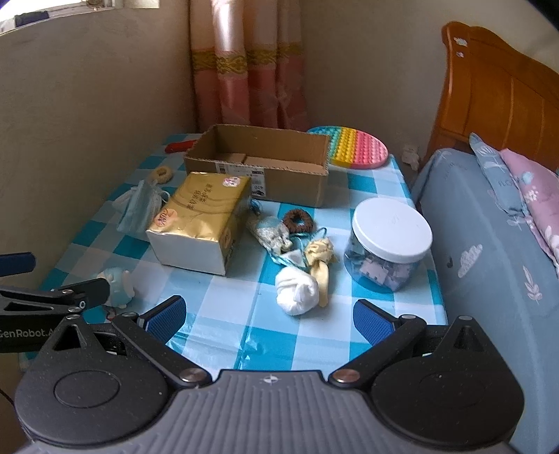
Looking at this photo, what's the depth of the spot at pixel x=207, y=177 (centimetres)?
35.2 centimetres
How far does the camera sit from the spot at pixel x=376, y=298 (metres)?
0.288 metres
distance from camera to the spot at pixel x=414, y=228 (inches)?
10.6 inches
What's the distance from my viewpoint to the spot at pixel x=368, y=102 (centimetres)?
104.1 centimetres
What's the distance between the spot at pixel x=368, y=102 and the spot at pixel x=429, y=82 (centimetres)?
33.2 centimetres
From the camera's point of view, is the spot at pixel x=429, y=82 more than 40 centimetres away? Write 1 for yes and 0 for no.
1
